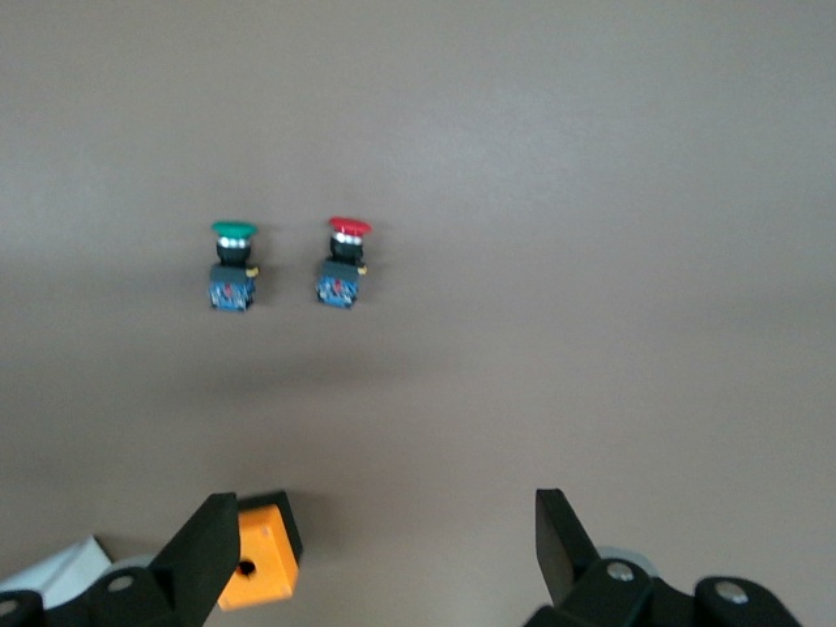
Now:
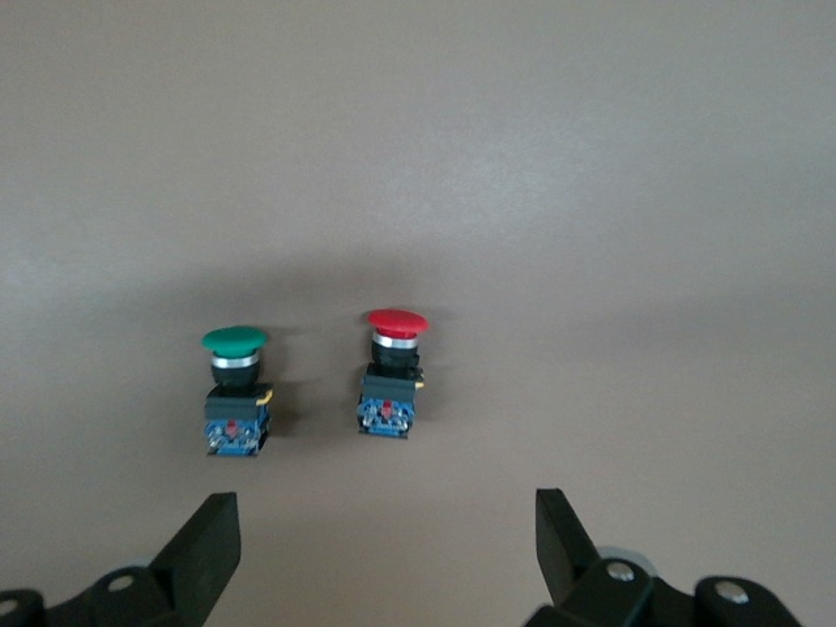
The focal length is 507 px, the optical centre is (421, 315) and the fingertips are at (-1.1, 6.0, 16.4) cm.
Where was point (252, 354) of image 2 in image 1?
[246, 240]
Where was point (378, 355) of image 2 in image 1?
[333, 247]
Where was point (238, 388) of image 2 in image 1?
[234, 263]
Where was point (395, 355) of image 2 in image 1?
[345, 248]
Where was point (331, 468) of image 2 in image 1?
[296, 328]
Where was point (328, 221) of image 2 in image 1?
[307, 150]
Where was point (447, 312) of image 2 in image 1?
[387, 224]
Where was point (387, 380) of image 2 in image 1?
[339, 265]
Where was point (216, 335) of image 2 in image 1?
[221, 224]
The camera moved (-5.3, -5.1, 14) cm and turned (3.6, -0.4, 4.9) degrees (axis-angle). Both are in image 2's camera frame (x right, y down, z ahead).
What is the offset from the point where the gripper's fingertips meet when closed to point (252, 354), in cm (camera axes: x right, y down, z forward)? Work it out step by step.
In image 1: (246, 240)
Lens distortion: small
Without the rotation = (246, 240) rotated by (-3.6, 0.4, -4.9) degrees = (247, 287)
Parallax in y = 287 − 354 = -67 px
Pixels from centre = 287 − 315 = -28 px
Depth = (focal length × move down − pixels from centre × move ahead) / parallax = (507 × (-5.1) − (-28) × 14) / (-67) = (-2585.7 − (-392)) / (-67) = -2193.7 / (-67) = 32.7 cm
Right of the camera = (x − centre x) × depth / focal length = (252 − 421) × 32.7 / 507 = -10.9 cm
Down from the camera = (y − centre y) × depth / focal length = (354 − 315) × 32.7 / 507 = 2.5 cm
Offset = (right, down, depth) − fingertips = (-10.9, 2.5, 32.7) − (-1.1, 6.0, 16.4) = (-9.8, -3.5, 16.3) cm
If I closed now, would that point be between the fingertips? no
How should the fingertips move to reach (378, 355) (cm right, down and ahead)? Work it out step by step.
In image 1: (333, 247)
Lens distortion: small
Without the rotation = (333, 247) rotated by (-3.6, 0.4, -4.9) degrees = (333, 287)
Parallax in y = 287 − 355 = -68 px
Pixels from centre = 287 − 315 = -28 px
Depth = (focal length × move down − pixels from centre × move ahead) / parallax = (507 × (-5.1) − (-28) × 14) / (-68) = (-2585.7 − (-392)) / (-68) = -2193.7 / (-68) = 32.3 cm
Right of the camera = (x − centre x) × depth / focal length = (378 − 421) × 32.3 / 507 = -2.7 cm
Down from the camera = (y − centre y) × depth / focal length = (355 − 315) × 32.3 / 507 = 2.5 cm
Offset = (right, down, depth) − fingertips = (-2.7, 2.5, 32.3) − (-1.1, 6.0, 16.4) = (-1.6, -3.5, 15.9) cm
If I closed now, would that point be between the fingertips? no
